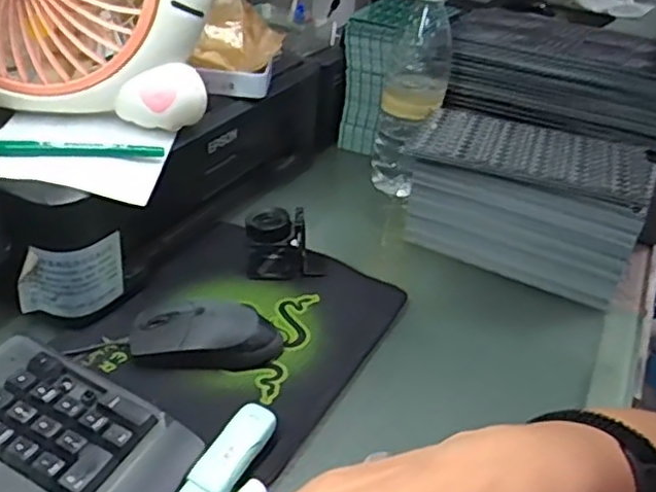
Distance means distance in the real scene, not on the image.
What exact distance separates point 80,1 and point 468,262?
399 mm

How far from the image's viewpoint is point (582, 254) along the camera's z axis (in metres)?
0.58

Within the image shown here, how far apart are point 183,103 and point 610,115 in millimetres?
395

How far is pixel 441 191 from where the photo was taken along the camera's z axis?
61.7 cm

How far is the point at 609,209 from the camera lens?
552 mm

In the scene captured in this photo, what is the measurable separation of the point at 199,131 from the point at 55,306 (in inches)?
7.33

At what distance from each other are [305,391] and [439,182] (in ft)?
0.77

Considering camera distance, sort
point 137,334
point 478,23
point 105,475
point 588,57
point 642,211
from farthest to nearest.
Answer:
point 478,23 > point 588,57 > point 642,211 > point 137,334 > point 105,475

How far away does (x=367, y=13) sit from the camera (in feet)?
2.60

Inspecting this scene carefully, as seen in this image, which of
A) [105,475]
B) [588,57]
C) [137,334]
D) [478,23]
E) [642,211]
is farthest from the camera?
[478,23]

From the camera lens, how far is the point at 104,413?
415 millimetres

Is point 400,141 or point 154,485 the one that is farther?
point 400,141

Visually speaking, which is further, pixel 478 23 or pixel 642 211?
pixel 478 23

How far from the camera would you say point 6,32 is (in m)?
0.49

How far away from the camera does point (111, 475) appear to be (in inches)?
15.27

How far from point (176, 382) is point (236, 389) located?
0.04m

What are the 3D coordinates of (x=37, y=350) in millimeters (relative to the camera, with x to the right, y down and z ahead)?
(-197, 71, 447)

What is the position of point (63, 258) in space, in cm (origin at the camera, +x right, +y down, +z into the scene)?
(-19.4, 0.9, 48.3)

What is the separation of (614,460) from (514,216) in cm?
33.0

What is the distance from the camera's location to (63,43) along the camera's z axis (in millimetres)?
495

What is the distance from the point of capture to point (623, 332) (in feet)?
1.90

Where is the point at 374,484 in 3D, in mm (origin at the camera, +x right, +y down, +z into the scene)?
(15, 79, 226)

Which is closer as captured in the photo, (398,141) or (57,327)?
(57,327)
